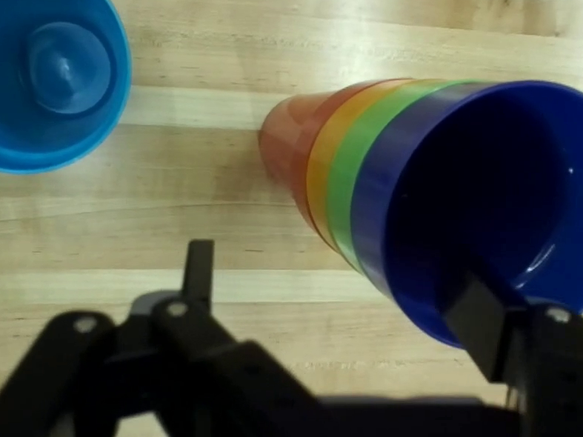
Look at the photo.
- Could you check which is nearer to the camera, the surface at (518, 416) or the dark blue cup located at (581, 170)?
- the surface at (518, 416)
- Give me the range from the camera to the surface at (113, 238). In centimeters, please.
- 37.9 centimeters
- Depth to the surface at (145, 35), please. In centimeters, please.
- 35.1 centimeters
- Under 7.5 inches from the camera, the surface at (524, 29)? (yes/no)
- no
